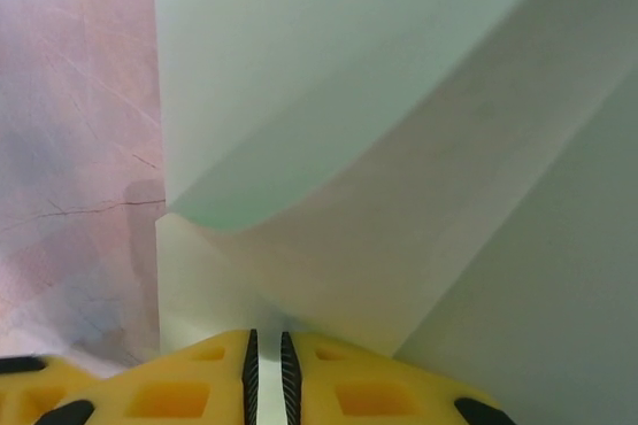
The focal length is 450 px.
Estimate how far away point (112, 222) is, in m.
0.113
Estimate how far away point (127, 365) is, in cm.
14.1
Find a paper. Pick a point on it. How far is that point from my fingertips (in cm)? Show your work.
Where the fingertips would meet: at (271, 352), depth ≈ 9.3 cm
Paper: at (376, 85), depth ≈ 6.1 cm
Ahead = object depth - fingertip depth = 6.1 - 9.3 = -3.2 cm
Right of the fingertips ≈ 1.4 cm
Down from the fingertips ≈ -4.8 cm
Total distance = sqrt(ahead^2 + right^2 + down^2) = sqrt((-3.2)^2 + 1.4^2 + (-4.8)^2) = 5.9 cm
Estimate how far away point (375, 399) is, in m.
0.070
